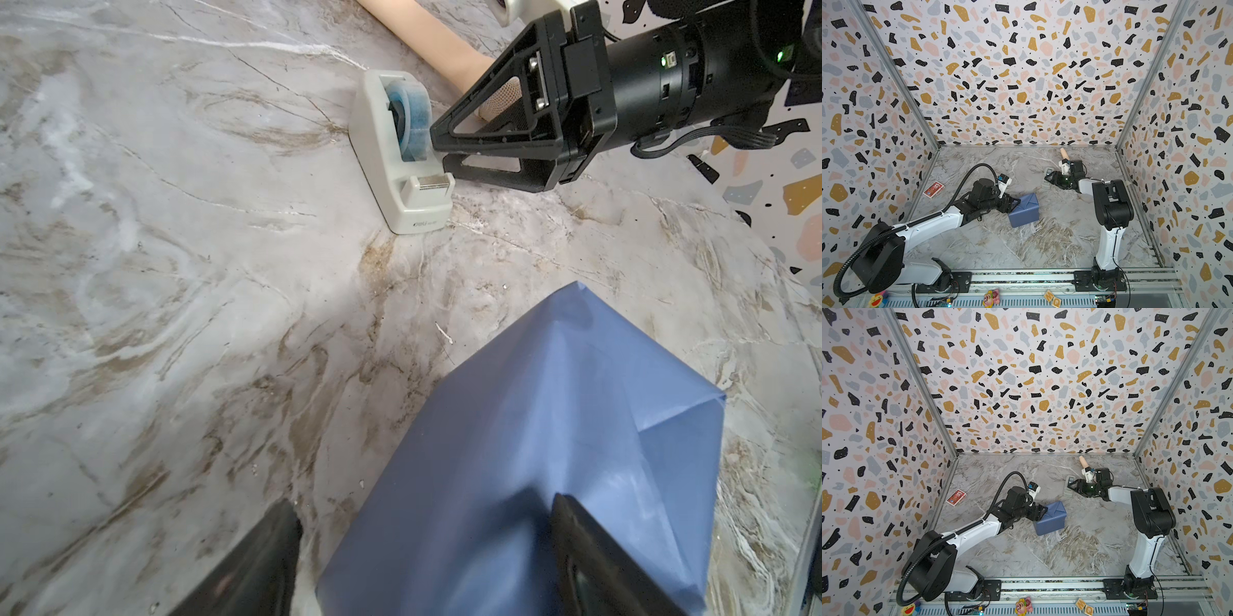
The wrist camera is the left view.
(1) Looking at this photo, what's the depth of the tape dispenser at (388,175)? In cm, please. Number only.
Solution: 26.7
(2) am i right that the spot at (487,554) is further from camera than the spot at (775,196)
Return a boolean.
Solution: false
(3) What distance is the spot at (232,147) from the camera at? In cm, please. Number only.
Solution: 27.3
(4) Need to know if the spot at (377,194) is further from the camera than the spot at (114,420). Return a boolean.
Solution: true
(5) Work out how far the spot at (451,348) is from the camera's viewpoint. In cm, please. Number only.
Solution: 25.3
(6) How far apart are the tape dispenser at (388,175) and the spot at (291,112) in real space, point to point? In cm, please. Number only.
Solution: 10.9
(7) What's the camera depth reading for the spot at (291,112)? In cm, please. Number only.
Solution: 30.4
